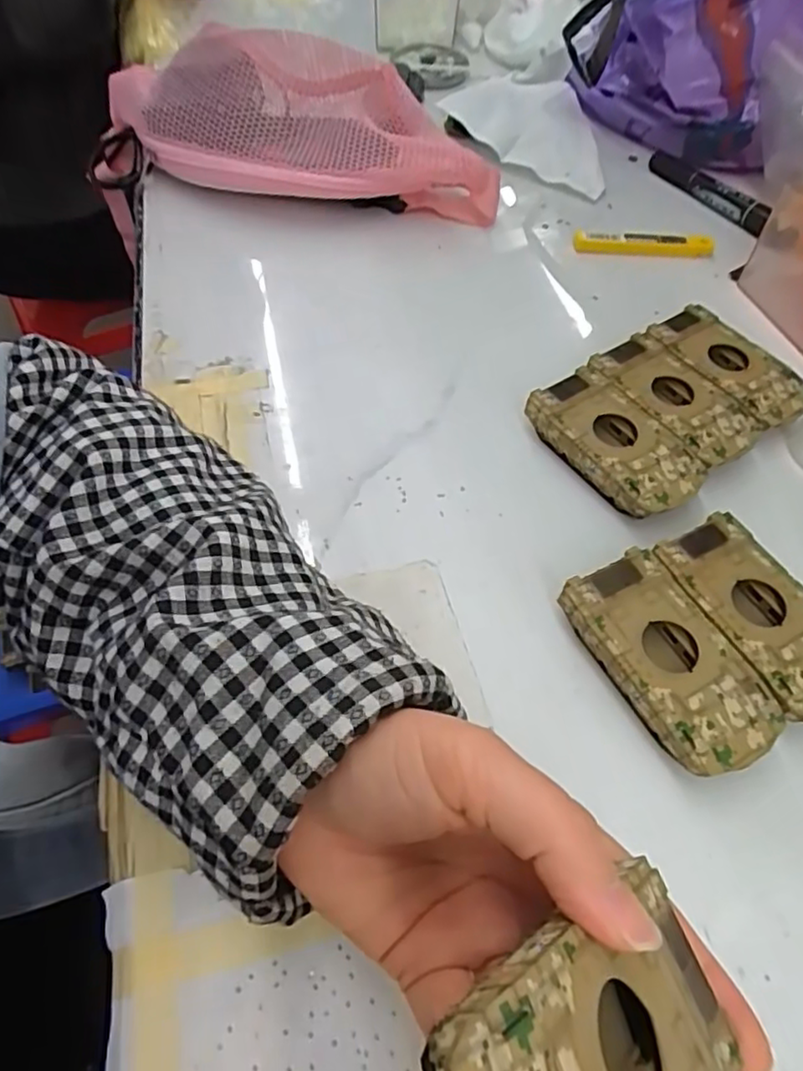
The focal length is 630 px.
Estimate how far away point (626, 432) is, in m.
0.337
